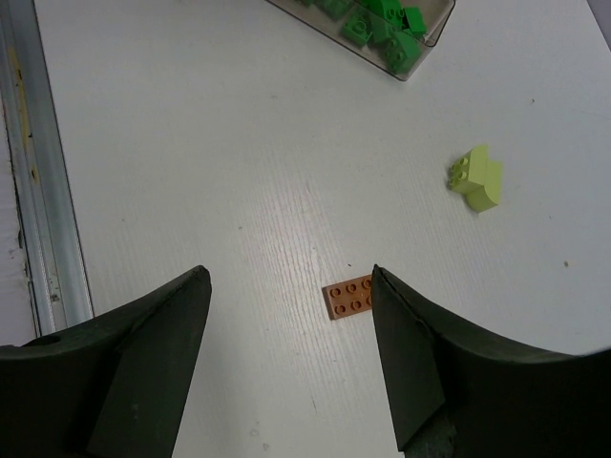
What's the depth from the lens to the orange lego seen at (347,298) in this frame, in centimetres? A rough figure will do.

~35 centimetres.

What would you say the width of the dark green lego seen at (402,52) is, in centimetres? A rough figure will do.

~4 centimetres.

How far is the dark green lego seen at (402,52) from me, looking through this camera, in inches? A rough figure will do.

~15 inches.

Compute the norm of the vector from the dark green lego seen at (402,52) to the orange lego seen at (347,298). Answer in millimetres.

~264 millimetres.

